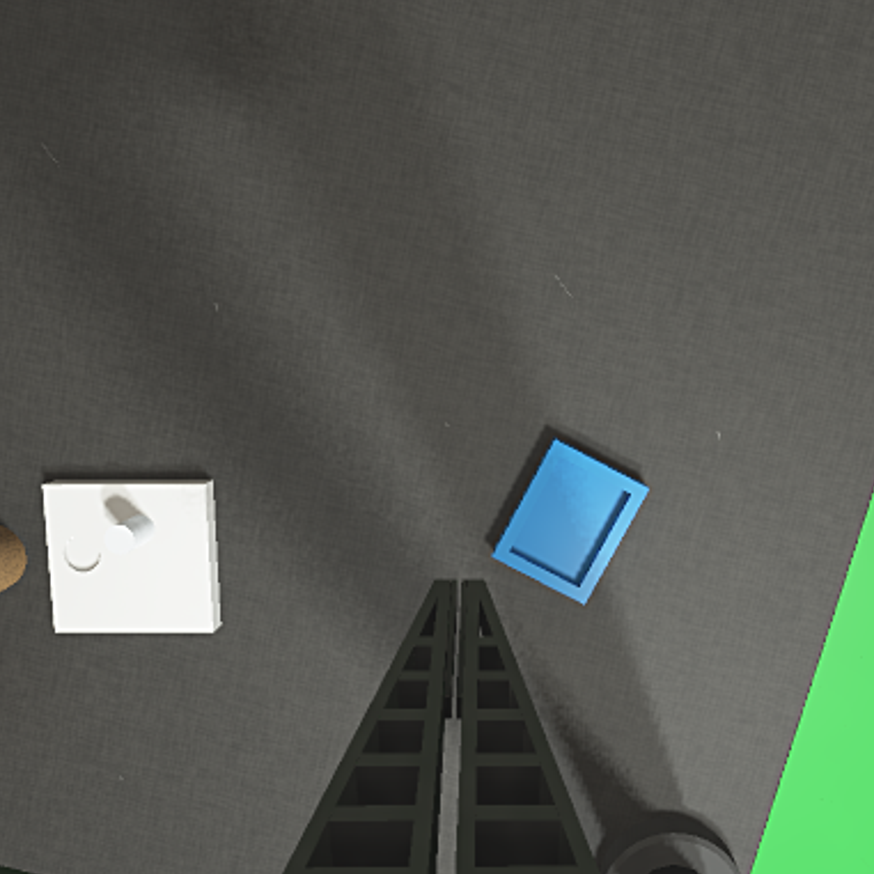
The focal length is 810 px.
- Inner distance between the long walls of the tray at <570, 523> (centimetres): 4.7
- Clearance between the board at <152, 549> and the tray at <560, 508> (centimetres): 17.2
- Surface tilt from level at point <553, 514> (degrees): 0
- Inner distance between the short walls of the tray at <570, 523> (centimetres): 6.5
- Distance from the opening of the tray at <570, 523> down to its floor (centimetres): 0.8
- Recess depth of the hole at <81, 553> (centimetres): 0.4
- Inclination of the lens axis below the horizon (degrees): 81
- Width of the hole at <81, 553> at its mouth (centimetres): 2.3
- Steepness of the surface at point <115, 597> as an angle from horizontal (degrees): 0
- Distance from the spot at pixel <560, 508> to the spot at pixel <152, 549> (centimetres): 24.8
